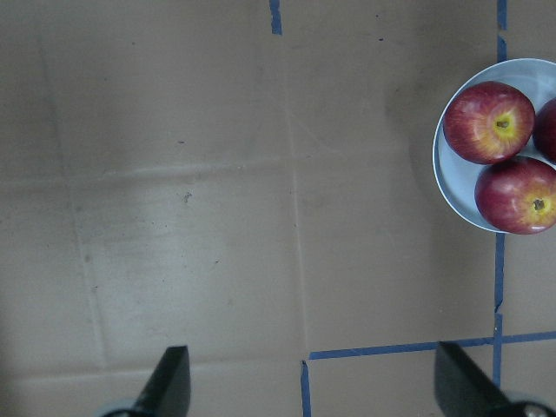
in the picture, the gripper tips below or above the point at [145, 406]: above
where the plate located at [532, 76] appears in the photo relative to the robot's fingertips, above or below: above
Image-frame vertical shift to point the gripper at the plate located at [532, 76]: up
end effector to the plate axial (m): 0.29
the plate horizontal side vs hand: right
